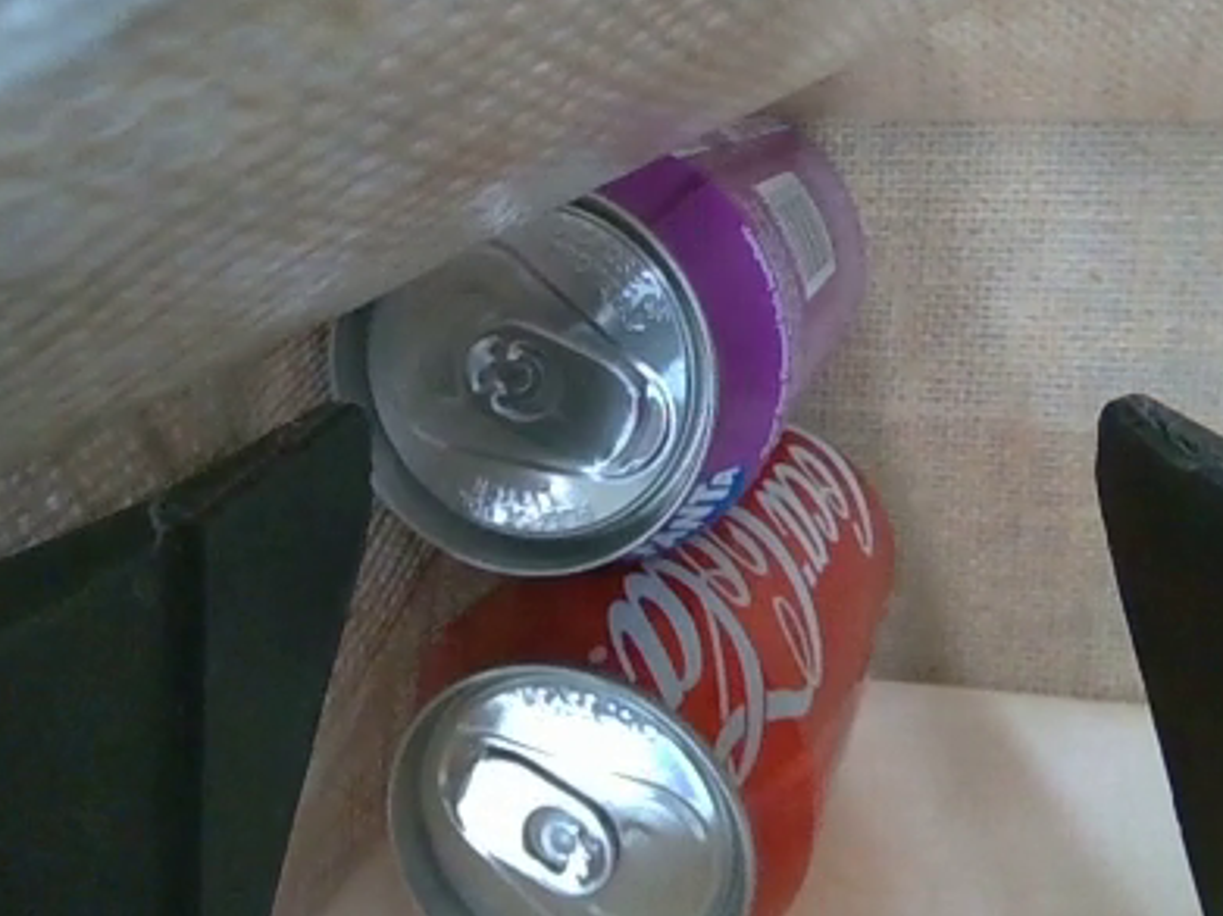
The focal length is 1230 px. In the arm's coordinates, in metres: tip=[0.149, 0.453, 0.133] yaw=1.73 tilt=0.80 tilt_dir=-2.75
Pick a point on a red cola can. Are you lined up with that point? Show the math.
Red cola can: at (674, 723)
Spot straight below the gripper: (760, 392)
Error right in the image ~ -0.010 m
Error up in the image ~ -0.044 m
Image right, in the arm's axes = (cos(yaw), sin(yaw)) = (cos(1.73), sin(1.73)) = (-0.159, 0.987)
Image up, in the arm's axes = (-sin(yaw), cos(yaw)) = (-0.987, -0.159)
Move = error right * image right + error up * image up = -0.010 * (-0.159, 0.987) + (-0.044) * (-0.987, -0.159) = (0.045, -0.003) m
New position = tip + move = (0.149, 0.453) + (0.045, -0.003) = (0.194, 0.450) m
Length of the move = sqrt(0.045**2 + (-0.003)**2) = 0.045 m
Lined up (within 0.02 m)? 0.045 >= 0.02, so no
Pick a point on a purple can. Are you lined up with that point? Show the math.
Purple can: at (661, 342)
Spot straight below the gripper: (760, 392)
Error right in the image ~ -0.011 m
Error up in the image ~ 0.008 m
Image right, in the arm's axes = (cos(yaw), sin(yaw)) = (cos(1.73), sin(1.73)) = (-0.159, 0.987)
Image up, in the arm's axes = (-sin(yaw), cos(yaw)) = (-0.987, -0.159)
Move = error right * image right + error up * image up = -0.011 * (-0.159, 0.987) + 0.008 * (-0.987, -0.159) = (-0.006, -0.012) m
New position = tip + move = (0.149, 0.453) + (-0.006, -0.012) = (0.143, 0.441) m
Length of the move = sqrt((-0.006)**2 + (-0.012)**2) = 0.013 m
Lined up (within 0.02 m)? 0.013 < 0.02, so yes
